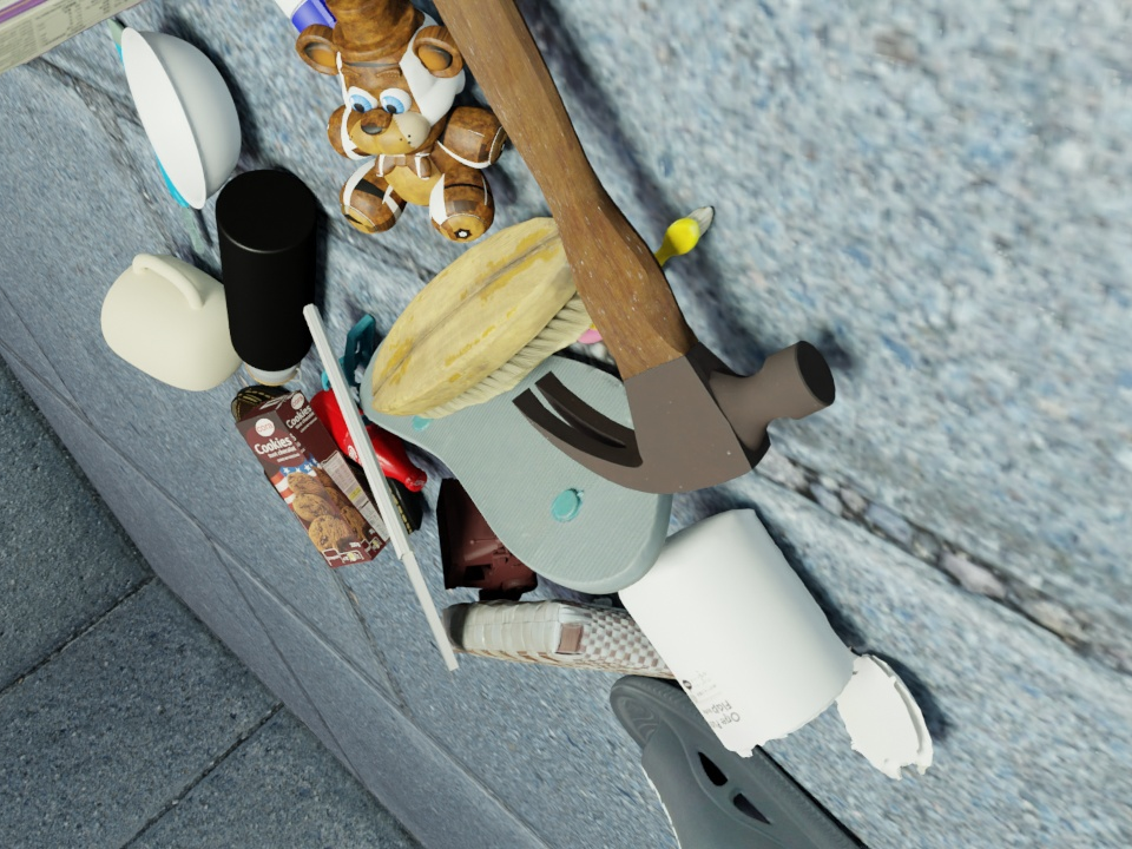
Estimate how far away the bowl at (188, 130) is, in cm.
66.4
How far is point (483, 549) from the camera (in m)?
0.64
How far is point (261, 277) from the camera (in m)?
0.73
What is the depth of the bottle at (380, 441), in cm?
83.9
